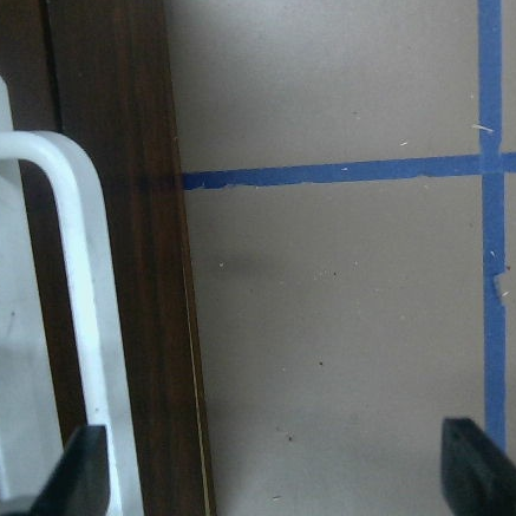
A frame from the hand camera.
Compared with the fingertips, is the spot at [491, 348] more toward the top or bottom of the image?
top
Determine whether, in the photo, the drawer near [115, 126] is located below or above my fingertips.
above
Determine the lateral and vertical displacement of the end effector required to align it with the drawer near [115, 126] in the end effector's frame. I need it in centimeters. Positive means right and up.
-6.1, 9.5
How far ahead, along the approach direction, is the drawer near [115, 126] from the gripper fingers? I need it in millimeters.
81
